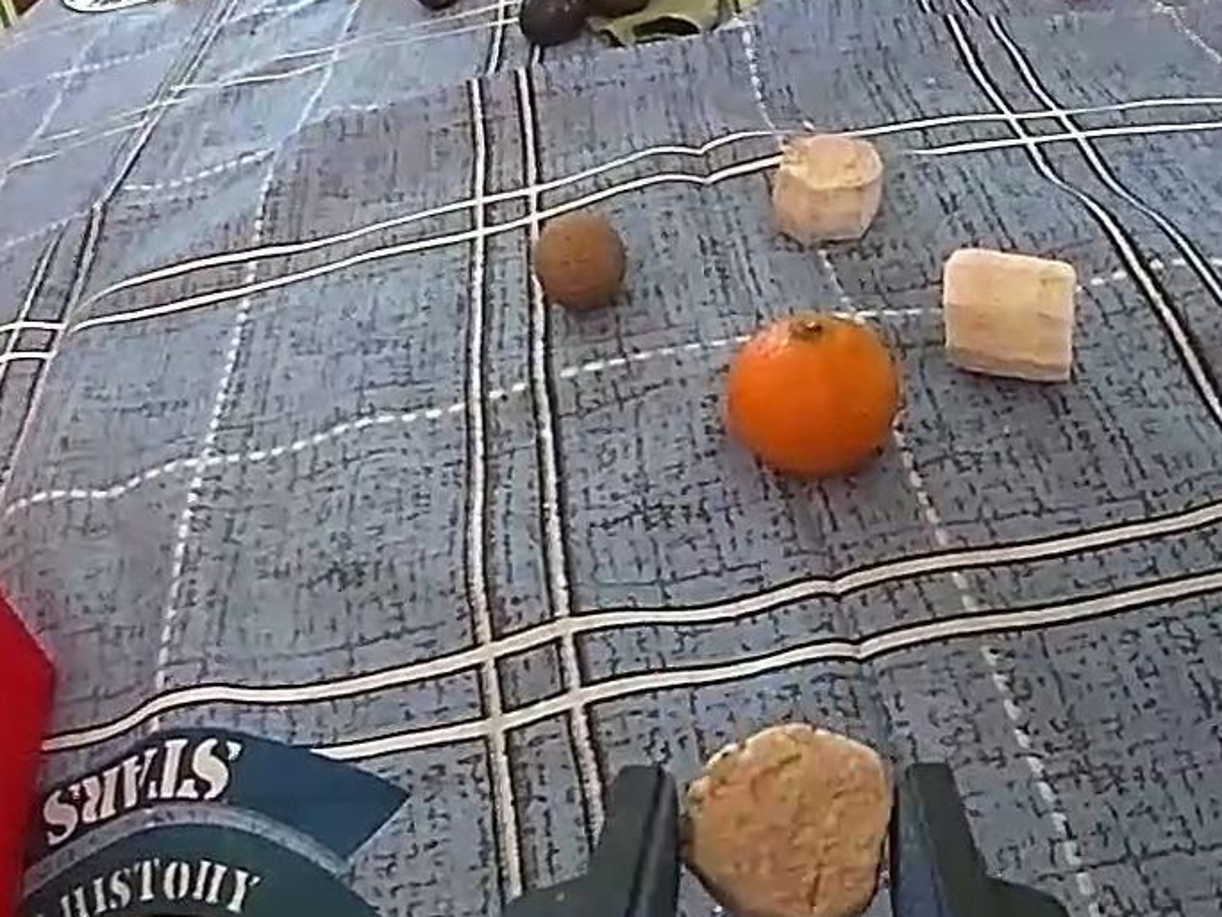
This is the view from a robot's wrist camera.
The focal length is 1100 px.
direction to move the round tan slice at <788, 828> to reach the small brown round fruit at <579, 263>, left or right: left
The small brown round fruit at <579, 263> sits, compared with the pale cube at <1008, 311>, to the left in the photo.
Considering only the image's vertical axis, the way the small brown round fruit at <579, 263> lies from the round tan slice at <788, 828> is up.
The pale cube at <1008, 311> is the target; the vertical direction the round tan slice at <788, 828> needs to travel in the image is up.
